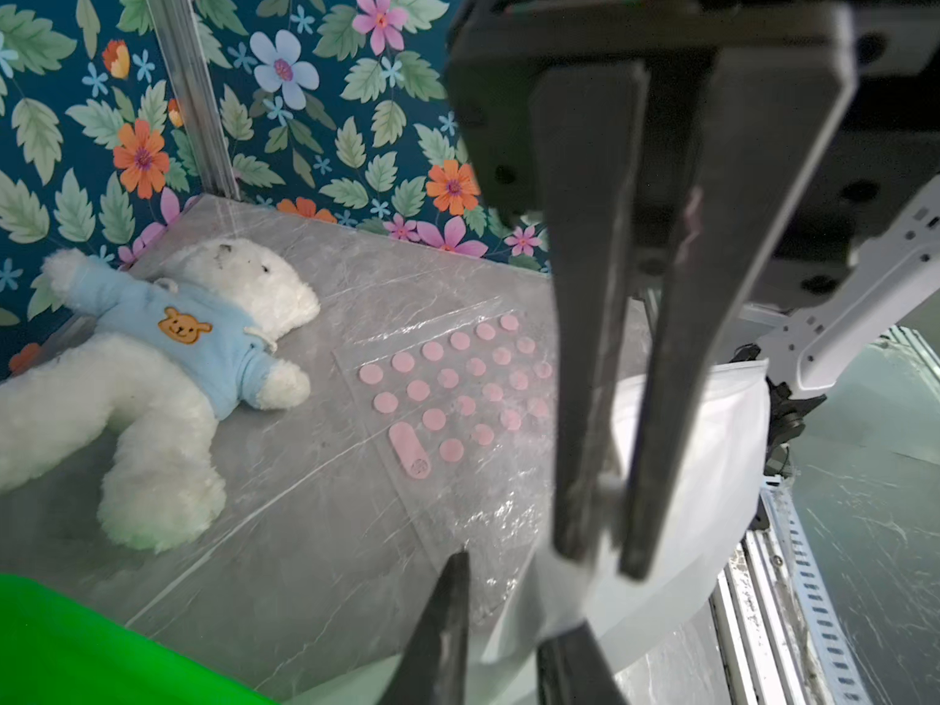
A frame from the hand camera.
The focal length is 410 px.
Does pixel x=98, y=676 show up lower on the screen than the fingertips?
yes
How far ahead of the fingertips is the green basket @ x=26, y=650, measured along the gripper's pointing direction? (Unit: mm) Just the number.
76
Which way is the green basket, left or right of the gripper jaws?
left
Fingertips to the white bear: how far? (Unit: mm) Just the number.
394
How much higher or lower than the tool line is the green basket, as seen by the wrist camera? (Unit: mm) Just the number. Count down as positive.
+175
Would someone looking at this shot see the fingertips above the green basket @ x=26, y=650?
yes
